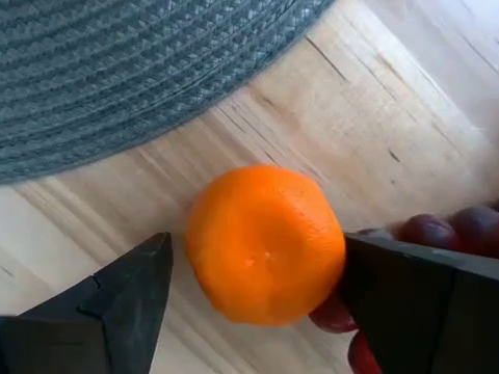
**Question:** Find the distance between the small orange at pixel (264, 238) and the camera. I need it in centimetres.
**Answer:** 8.2 centimetres.

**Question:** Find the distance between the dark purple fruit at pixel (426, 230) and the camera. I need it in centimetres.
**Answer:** 10.3 centimetres.

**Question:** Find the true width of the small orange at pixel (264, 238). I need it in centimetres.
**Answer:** 3.8 centimetres.

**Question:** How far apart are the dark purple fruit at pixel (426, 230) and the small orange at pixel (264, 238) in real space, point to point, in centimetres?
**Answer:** 5.7 centimetres.

